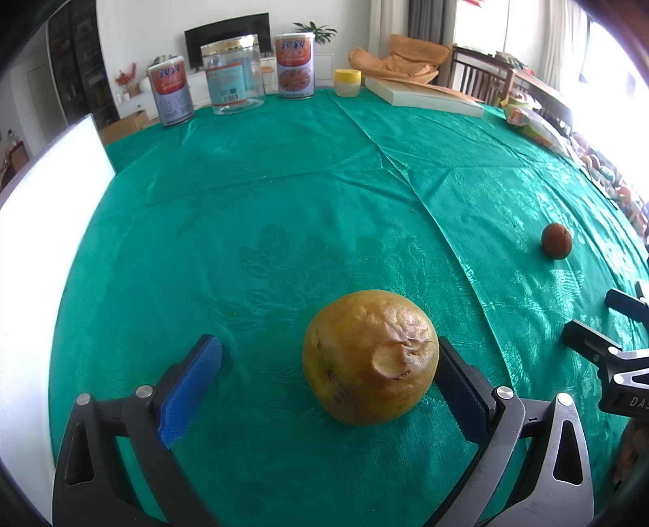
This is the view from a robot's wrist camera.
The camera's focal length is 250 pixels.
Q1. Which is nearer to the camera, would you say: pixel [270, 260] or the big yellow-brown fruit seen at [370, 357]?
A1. the big yellow-brown fruit seen at [370, 357]

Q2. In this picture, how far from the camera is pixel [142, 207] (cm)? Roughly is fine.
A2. approximately 18 cm

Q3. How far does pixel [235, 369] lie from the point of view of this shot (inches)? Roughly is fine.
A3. approximately 4 in

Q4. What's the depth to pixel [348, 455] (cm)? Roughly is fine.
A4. approximately 8 cm

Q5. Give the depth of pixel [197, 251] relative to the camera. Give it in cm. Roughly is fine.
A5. approximately 15 cm

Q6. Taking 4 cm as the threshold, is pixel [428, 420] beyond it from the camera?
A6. yep

